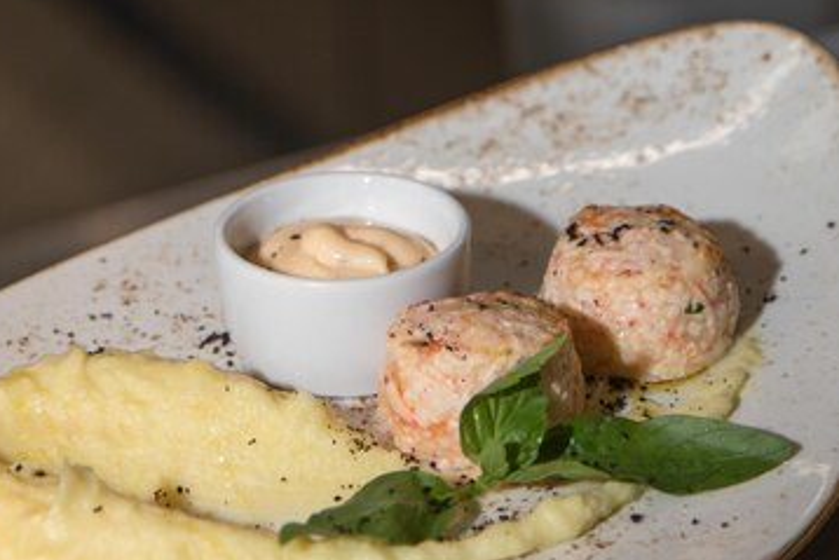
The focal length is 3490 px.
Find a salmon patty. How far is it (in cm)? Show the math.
Position in the image: (467, 366)
Edge pixels: (378, 415), (563, 317)
Size in the image = sqrt((563 - 378)^2 + (415 - 317)^2) = 209 px
Physical size ≈ 5.2 cm
Distance = focal length * physical size / size in the image = 3490 * 5.2 / 209 = 86.8 cm
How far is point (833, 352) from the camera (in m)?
0.92
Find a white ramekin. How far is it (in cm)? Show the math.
Position in the image: (331, 308)
Edge pixels: (235, 345), (453, 197)
Size in the image = sqrt((453 - 235)^2 + (345 - 197)^2) = 263 px
Physical size ≈ 7.0 cm
Distance = focal length * physical size / size in the image = 3490 * 7.0 / 263 = 92.9 cm
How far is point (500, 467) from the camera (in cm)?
85.0
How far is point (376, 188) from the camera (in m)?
0.99
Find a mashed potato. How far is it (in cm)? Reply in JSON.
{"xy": [169, 497], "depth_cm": 86.4}
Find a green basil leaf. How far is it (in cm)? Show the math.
Position in the image: (676, 451)
Edge pixels: (568, 446), (790, 455)
Size in the image = sqrt((790 - 568)^2 + (455 - 446)^2) = 222 px
Physical size ≈ 5.5 cm
Distance = focal length * physical size / size in the image = 3490 * 5.5 / 222 = 86.5 cm
